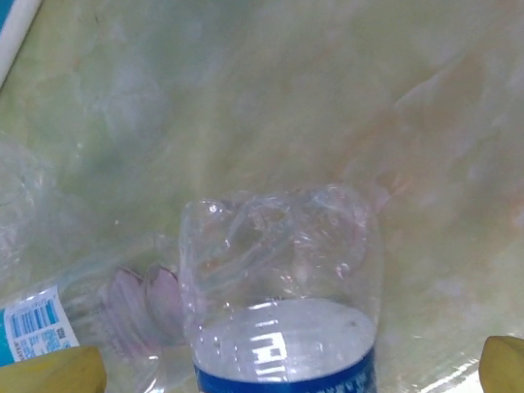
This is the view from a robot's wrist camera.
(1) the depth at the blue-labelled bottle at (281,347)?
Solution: roughly 9.8 cm
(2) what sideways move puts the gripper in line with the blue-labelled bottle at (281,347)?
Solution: left 0.2 cm
